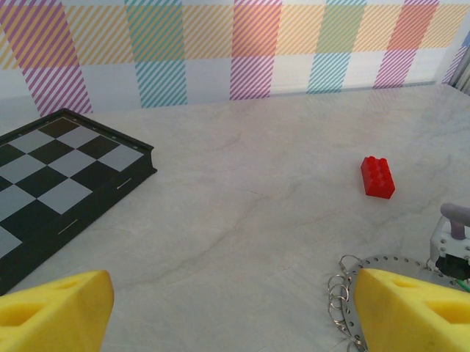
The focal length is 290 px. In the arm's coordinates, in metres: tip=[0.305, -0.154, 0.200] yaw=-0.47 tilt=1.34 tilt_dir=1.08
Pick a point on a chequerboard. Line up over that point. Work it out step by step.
Chequerboard: pixel (61, 164)
Going straight down, the gripper lands: below the image
Error right in the image ≈ -0.193 m
Error up in the image ≈ 0.228 m
Image right, in the arm's axes = (cos(yaw), sin(yaw)) = (cos(-0.47), sin(-0.47)) = (0.892, -0.453)
Image up, in the arm's axes = (-sin(yaw), cos(yaw)) = (0.453, 0.892)
Move = error right · image right + error up · image up = -0.193 · (0.892, -0.453) + 0.228 · (0.453, 0.892) = (-0.069, 0.291) m
Goal = tip + move = (0.305, -0.154) + (-0.069, 0.291) = (0.236, 0.137) m
Length of the move = √((-0.069)² + 0.291²) = 0.299 m
Lined up before the move (within 0.02 m)? 0.299 ≥ 0.02, so no
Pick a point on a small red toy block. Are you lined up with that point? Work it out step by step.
Small red toy block: pixel (377, 179)
Going straight down, the gripper lands: below the image
Error right in the image ≈ 0.210 m
Error up in the image ≈ 0.247 m
Image right, in the arm's axes = (cos(yaw), sin(yaw)) = (cos(-0.47), sin(-0.47)) = (0.892, -0.453)
Image up, in the arm's axes = (-sin(yaw), cos(yaw)) = (0.453, 0.892)
Move = error right · image right + error up · image up = 0.210 · (0.892, -0.453) + 0.247 · (0.453, 0.892) = (0.299, 0.125) m
Goal = tip + move = (0.305, -0.154) + (0.299, 0.125) = (0.604, -0.029) m
Length of the move = √(0.299² + 0.125²) = 0.324 m
Lined up (within 0.02 m)? 0.324 ≥ 0.02, so no
